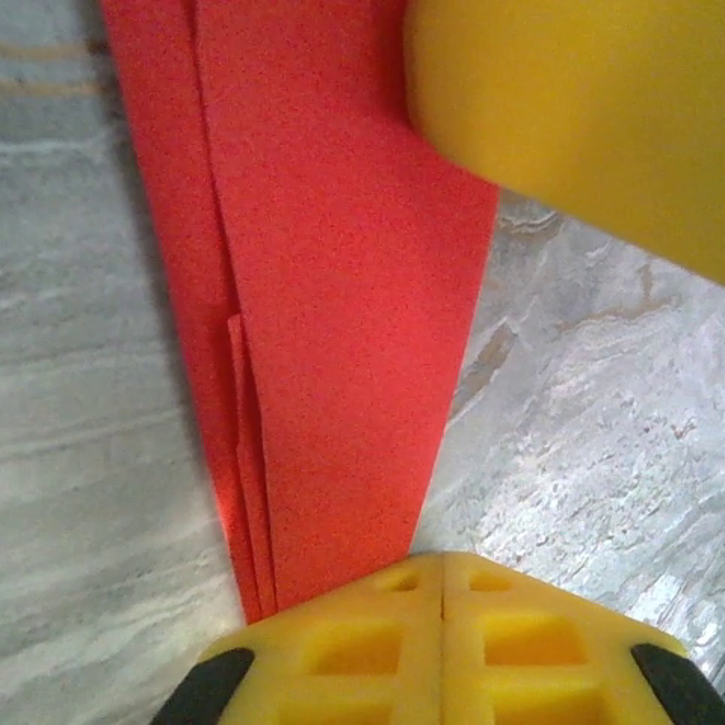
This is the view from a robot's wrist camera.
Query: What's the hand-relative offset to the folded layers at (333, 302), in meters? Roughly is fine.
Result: Left 0.01 metres, up 0.05 metres, back 0.01 metres.
